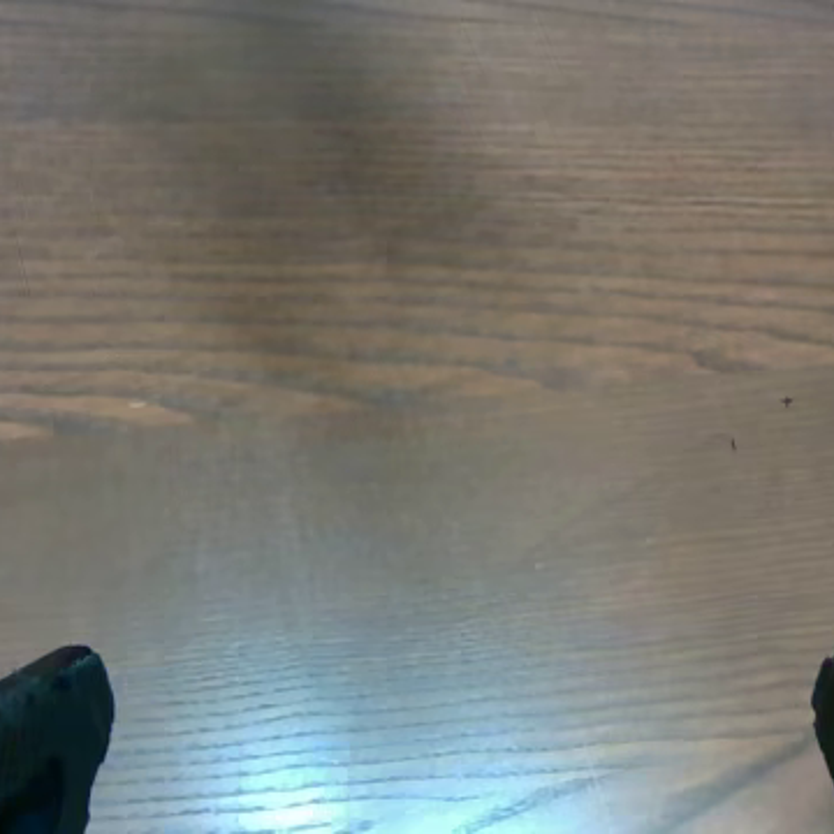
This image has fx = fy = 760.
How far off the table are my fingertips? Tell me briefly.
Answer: The tips are 250 mm up.
